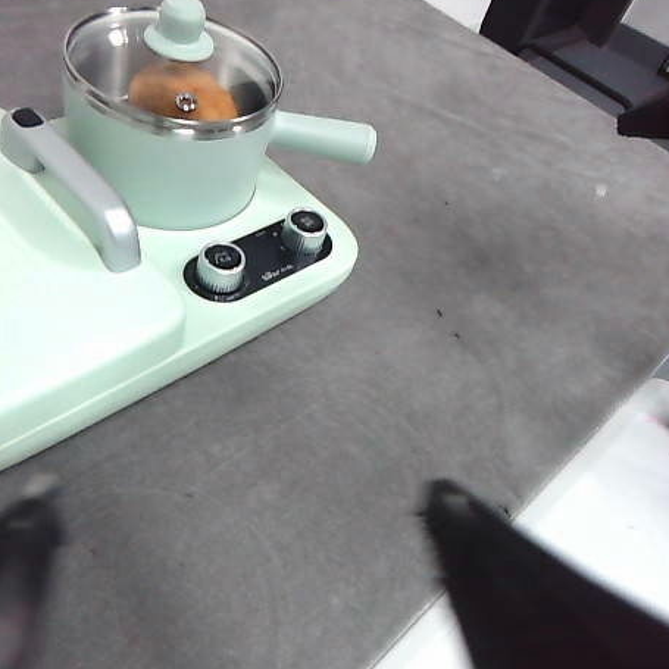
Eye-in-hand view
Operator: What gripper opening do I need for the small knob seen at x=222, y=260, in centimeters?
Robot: 3.3
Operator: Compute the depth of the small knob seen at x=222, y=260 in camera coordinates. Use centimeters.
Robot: 46.8
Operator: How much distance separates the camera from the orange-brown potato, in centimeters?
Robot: 46.3
